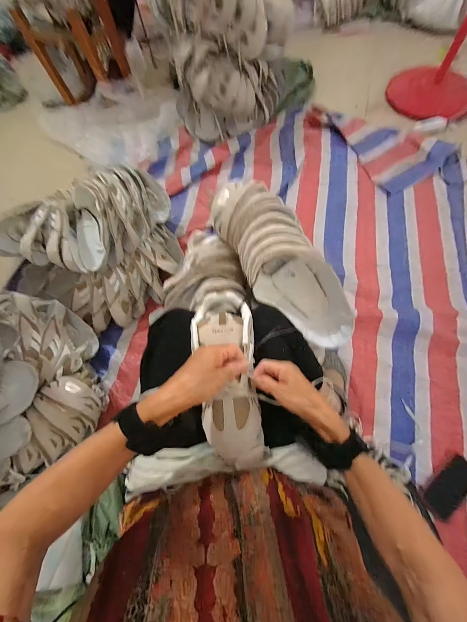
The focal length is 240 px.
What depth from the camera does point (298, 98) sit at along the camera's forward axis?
1.12 meters

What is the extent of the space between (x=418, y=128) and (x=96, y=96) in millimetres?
1391

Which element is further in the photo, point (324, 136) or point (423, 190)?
point (324, 136)

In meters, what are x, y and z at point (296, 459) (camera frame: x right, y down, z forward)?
(0.097, 0.231, 0.369)

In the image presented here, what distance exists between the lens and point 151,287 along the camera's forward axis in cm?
80.9

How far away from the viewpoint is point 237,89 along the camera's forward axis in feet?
2.98

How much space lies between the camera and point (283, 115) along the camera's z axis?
1099mm

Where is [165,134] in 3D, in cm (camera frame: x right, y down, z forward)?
(-31.8, -82.7, 110.9)

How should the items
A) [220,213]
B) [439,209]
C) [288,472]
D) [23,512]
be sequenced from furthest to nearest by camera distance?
1. [439,209]
2. [220,213]
3. [288,472]
4. [23,512]

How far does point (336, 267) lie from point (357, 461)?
2.259ft

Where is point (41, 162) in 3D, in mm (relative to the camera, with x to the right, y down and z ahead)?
(-1194, -924, 1477)

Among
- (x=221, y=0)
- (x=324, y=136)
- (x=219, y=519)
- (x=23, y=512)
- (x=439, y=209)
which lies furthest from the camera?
(x=324, y=136)

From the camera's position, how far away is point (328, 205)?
3.111 ft

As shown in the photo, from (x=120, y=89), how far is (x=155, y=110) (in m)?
0.16

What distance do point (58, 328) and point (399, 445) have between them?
984 mm

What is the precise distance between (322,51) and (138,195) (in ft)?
4.47

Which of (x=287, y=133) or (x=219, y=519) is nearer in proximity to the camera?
(x=219, y=519)

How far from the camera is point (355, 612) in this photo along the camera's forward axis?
7.49 inches

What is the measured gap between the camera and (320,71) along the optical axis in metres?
1.20

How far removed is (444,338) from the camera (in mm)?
730

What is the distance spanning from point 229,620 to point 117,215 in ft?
2.60

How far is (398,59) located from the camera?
3.990 ft

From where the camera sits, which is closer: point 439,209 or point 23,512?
point 23,512
